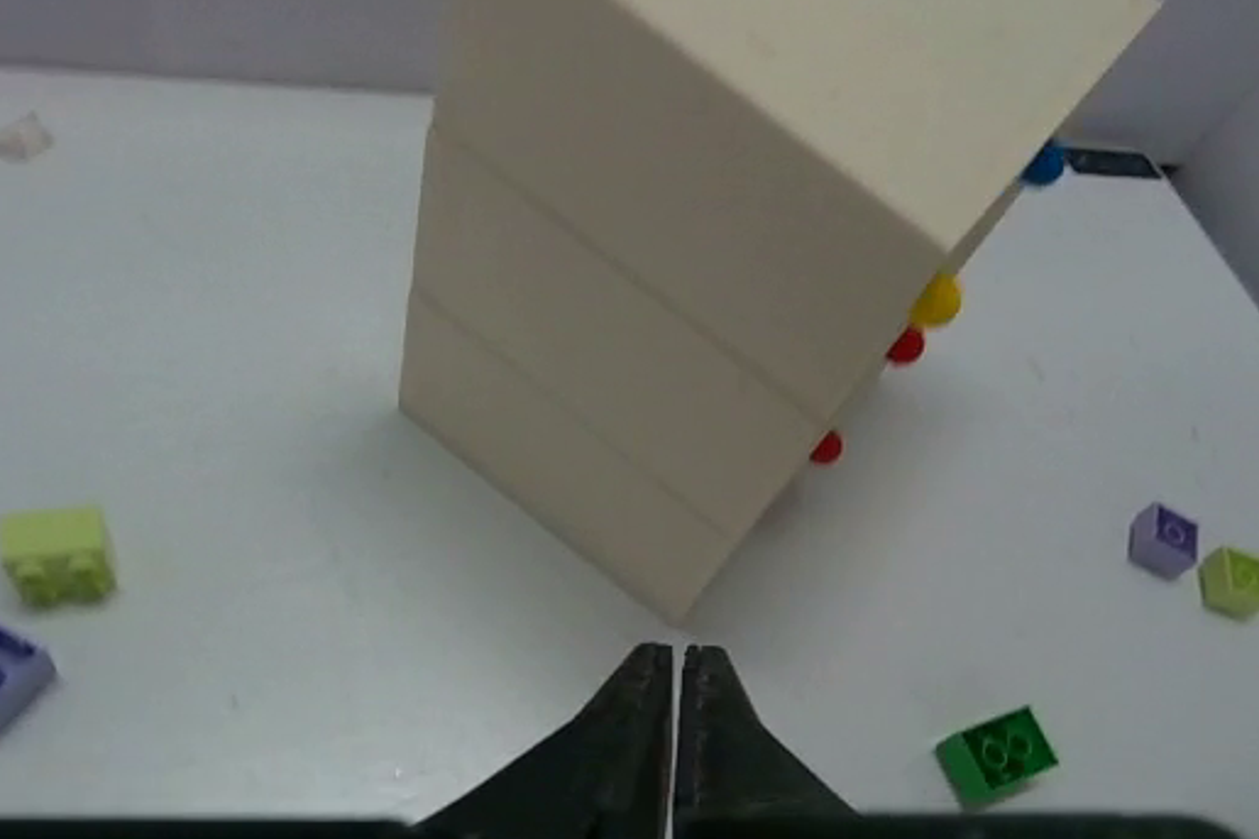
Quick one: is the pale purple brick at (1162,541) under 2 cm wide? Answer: no
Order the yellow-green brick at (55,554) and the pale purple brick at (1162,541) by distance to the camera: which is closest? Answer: the yellow-green brick
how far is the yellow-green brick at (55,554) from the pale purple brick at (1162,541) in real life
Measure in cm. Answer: 54.8 cm
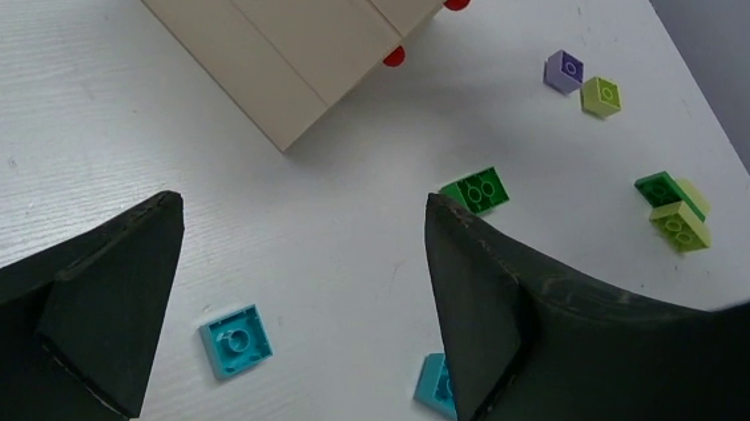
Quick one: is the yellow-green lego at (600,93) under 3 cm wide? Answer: no
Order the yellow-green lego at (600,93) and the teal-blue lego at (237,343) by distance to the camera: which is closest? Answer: the teal-blue lego
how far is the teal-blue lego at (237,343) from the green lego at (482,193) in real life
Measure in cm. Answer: 22.6 cm
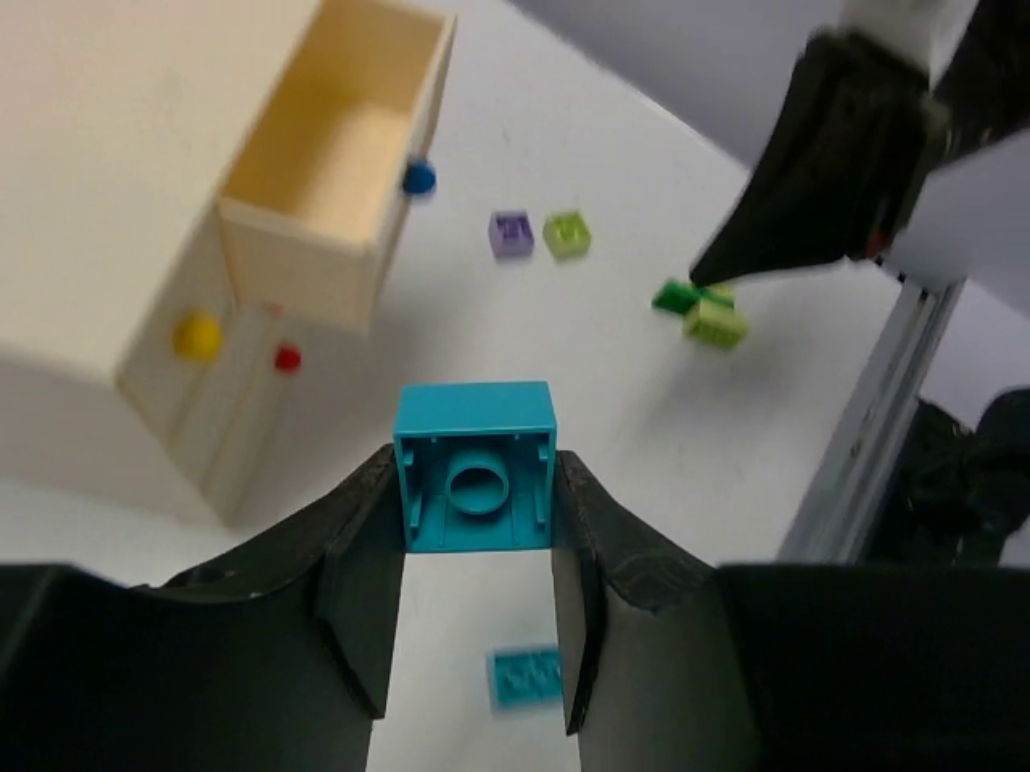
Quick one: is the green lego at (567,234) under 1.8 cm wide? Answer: no
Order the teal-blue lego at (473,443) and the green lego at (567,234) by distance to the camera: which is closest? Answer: the teal-blue lego
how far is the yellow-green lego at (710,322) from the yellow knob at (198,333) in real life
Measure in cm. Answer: 41.3 cm
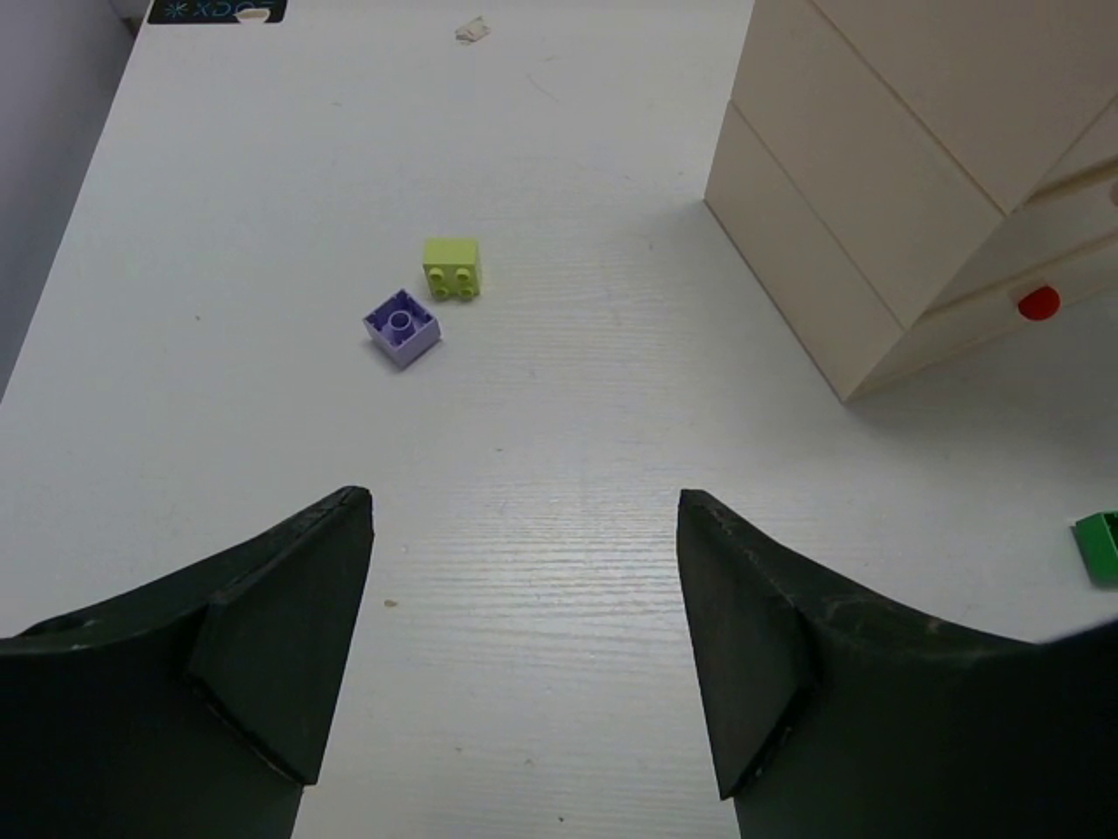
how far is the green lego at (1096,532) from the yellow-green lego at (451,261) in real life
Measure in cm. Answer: 37.8 cm
